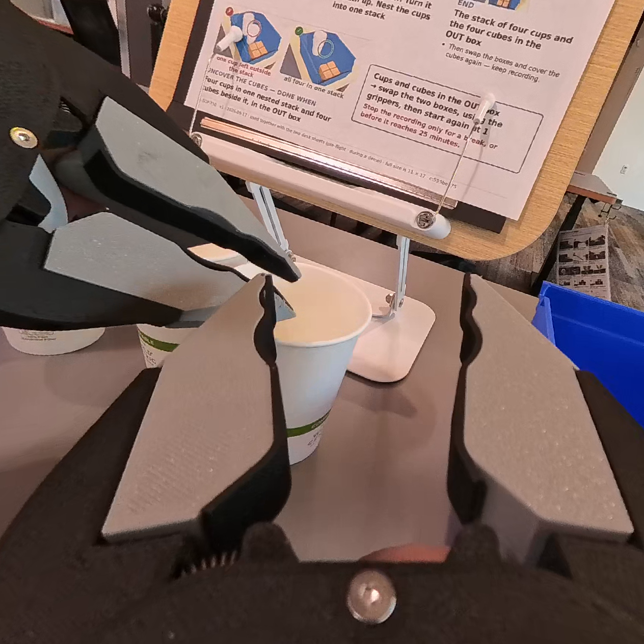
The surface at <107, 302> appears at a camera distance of 13.2cm.
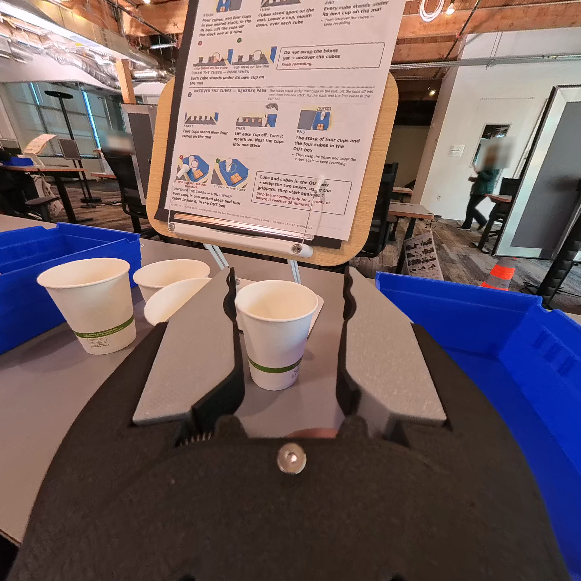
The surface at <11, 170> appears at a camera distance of 313.1cm.
